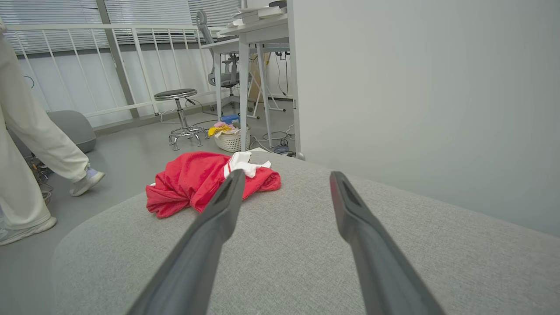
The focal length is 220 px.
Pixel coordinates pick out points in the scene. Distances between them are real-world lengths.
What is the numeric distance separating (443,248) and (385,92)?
1.388 feet

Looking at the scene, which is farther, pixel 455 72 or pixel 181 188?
pixel 455 72

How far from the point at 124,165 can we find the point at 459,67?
1983mm

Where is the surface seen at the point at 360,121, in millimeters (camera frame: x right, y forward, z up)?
(243, 642, 105)

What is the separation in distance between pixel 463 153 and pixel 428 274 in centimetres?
39.1

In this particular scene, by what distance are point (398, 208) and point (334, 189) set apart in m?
0.294

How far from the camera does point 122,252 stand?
0.316 m

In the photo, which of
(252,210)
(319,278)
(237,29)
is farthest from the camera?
(237,29)

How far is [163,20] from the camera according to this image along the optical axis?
2.572m

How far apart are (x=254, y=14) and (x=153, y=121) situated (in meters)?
2.530

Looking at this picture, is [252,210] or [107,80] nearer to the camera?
[252,210]

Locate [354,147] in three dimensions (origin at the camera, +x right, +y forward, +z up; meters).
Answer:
(0.240, 0.686, 0.030)

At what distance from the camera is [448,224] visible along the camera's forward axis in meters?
0.298

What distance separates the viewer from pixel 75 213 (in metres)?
1.084

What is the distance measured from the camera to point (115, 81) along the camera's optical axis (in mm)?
2443

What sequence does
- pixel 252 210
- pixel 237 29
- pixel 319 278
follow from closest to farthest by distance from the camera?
pixel 319 278 → pixel 252 210 → pixel 237 29

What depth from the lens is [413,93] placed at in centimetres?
51.5

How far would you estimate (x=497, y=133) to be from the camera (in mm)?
426

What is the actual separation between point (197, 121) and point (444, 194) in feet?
8.466

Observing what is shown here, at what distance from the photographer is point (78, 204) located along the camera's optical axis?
116.3 cm

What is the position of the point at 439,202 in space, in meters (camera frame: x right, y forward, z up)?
(0.272, 0.358, -0.079)

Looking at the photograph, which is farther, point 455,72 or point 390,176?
point 390,176

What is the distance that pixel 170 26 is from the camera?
2.623m
